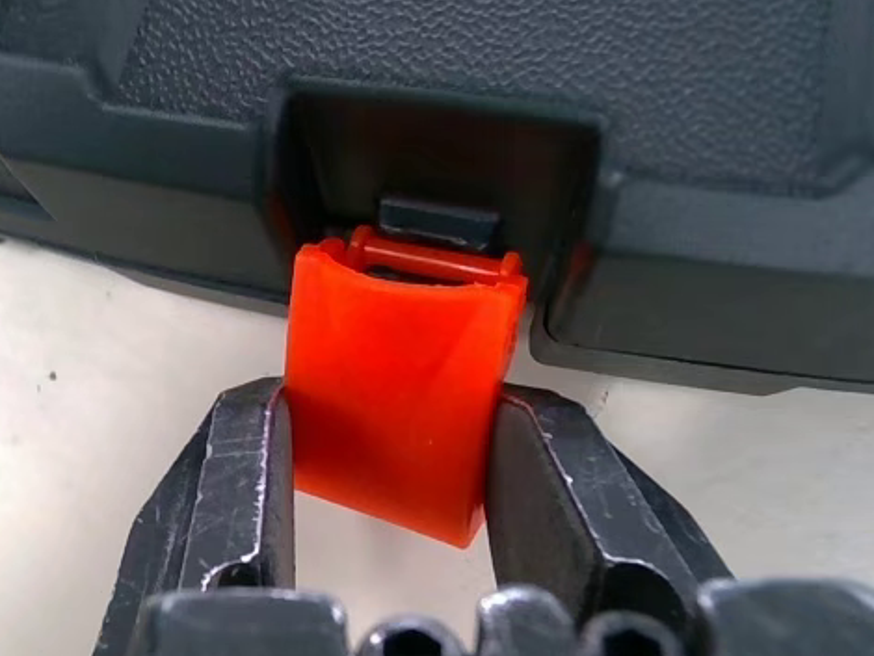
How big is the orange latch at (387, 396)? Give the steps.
True size ≈ 3.6 cm
Endpoints: (365, 512), (417, 246)
Size in the image = √((417 - 365)² + (512 - 246)²) = 271 px
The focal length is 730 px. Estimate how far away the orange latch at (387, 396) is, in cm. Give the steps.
Distance from the camera = focal length × true size / size in the image = 730 × 3.6 / 271 = 9.7 cm
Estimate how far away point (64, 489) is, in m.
0.137
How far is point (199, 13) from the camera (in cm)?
7.8
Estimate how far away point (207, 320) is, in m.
0.136
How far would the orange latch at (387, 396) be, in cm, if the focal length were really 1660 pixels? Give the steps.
Distance from the camera = focal length × true size / size in the image = 1660 × 3.6 / 271 = 22.1 cm
